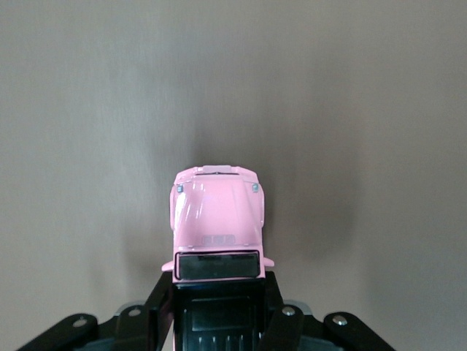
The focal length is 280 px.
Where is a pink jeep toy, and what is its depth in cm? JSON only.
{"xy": [216, 200], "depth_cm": 14.4}
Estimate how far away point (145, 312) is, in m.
0.114
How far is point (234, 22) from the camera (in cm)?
16.7
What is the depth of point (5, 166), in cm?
16.0
